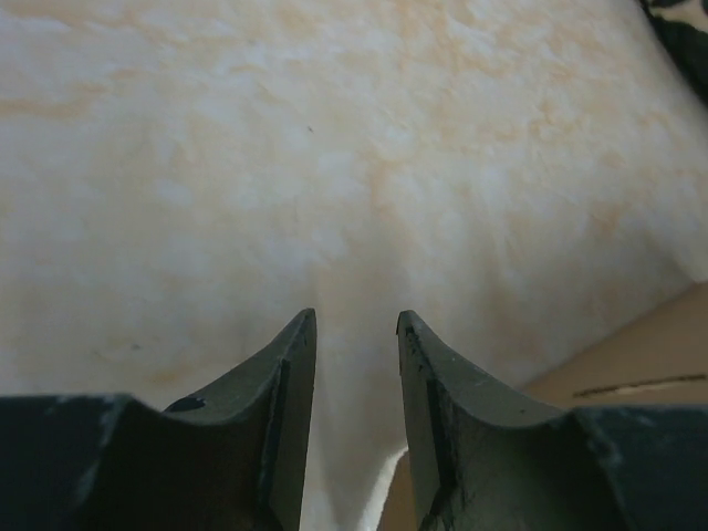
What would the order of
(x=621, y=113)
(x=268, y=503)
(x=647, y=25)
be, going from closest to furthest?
(x=268, y=503) < (x=621, y=113) < (x=647, y=25)

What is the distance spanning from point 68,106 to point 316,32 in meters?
0.144

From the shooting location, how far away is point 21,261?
0.570ft

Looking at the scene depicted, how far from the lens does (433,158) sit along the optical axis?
0.276 m

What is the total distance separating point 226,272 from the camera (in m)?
0.207

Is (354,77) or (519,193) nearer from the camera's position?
(354,77)

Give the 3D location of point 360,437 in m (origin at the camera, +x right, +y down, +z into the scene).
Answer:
(0.000, 0.086, 0.215)

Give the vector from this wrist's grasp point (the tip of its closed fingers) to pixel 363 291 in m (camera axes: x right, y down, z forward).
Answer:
(0.001, -0.005, 0.085)

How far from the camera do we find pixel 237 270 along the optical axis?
209 millimetres

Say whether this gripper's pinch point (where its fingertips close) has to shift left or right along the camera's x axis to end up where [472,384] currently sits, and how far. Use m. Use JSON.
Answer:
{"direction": "right", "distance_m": 0.021}

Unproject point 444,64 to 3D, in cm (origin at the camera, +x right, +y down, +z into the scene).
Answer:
(5.9, -14.1, 30.0)

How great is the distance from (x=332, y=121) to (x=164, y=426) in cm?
23.3

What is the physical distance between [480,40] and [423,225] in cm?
16.6

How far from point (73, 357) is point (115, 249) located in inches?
1.89

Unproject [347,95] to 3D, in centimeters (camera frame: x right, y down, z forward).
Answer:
(-0.7, -10.3, 25.9)

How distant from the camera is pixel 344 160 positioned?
9.77 inches

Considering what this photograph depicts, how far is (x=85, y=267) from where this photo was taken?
183 mm

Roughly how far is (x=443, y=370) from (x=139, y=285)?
15.1cm

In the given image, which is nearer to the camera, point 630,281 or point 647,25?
point 630,281

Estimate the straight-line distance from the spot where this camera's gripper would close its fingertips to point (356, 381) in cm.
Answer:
8.2

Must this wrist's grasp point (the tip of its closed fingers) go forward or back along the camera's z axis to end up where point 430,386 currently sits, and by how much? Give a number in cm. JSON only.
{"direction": "back", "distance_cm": 6.3}

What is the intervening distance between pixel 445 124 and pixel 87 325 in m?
0.235

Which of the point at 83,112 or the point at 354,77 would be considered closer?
the point at 83,112

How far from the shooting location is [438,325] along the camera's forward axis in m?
0.249

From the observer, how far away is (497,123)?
309 millimetres

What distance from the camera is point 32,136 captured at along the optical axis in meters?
0.185

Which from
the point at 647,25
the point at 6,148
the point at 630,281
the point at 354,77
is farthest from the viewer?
the point at 647,25
